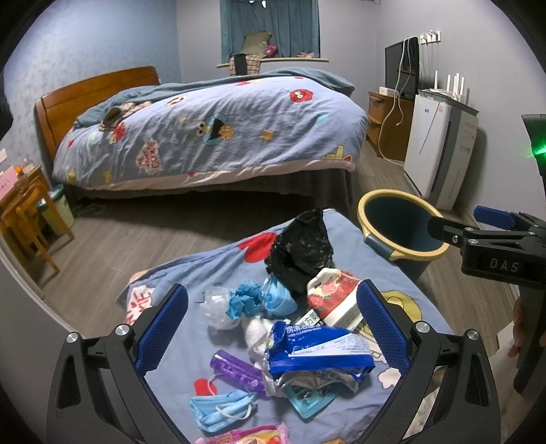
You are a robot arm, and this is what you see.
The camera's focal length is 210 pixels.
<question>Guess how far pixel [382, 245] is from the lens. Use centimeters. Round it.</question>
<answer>Roughly 39 cm.</answer>
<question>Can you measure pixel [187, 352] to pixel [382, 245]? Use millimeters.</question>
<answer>Roughly 409 mm.</answer>
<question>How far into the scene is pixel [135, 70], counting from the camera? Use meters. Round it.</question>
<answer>Roughly 1.58 m.</answer>
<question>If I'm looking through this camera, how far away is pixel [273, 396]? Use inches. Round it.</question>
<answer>Roughly 9 in.</answer>
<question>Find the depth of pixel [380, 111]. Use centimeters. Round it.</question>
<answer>Roughly 126 cm.</answer>
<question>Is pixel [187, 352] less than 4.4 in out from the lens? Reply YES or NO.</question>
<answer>NO.</answer>
